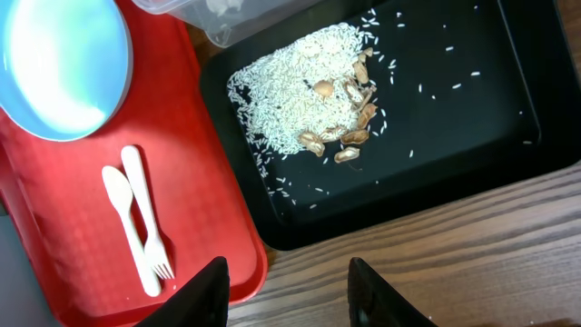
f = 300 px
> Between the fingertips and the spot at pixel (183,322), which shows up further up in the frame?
In the frame, the fingertips appear further up.
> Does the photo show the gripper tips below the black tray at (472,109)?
Yes.
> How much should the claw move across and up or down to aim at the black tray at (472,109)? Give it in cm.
Move 16.0 cm right and 0.8 cm up.
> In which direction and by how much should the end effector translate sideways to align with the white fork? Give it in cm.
16.1 cm left or so.
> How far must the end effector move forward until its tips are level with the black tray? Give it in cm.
18.1 cm more.
